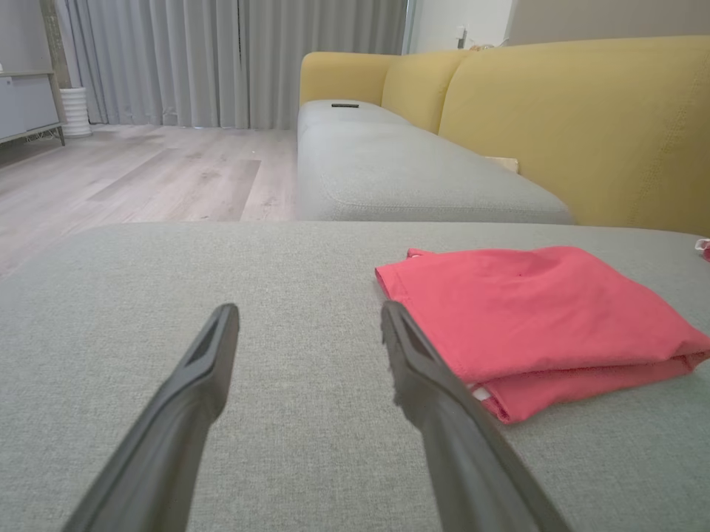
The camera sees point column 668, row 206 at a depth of 0.745 m.
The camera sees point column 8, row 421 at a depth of 0.189 m.
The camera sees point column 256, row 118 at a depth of 3.577 m.
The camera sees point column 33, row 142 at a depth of 2.377 m.
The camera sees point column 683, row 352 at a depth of 0.276 m.
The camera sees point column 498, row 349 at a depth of 0.256 m.
